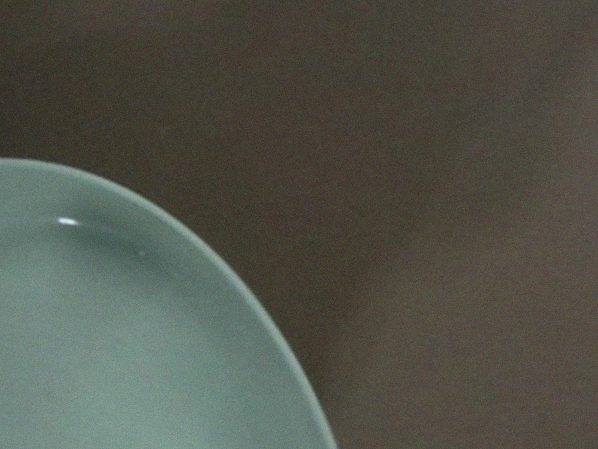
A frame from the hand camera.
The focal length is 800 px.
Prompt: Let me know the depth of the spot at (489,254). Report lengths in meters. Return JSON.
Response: {"estimate_m": 0.255}

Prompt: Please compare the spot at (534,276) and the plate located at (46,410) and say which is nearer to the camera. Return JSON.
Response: {"estimate": "plate located at (46,410)"}

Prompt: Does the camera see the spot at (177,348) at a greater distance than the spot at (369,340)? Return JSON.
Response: {"estimate": false}

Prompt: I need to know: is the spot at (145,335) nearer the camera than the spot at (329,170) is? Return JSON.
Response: {"estimate": true}

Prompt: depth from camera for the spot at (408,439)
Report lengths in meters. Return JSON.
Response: {"estimate_m": 0.254}

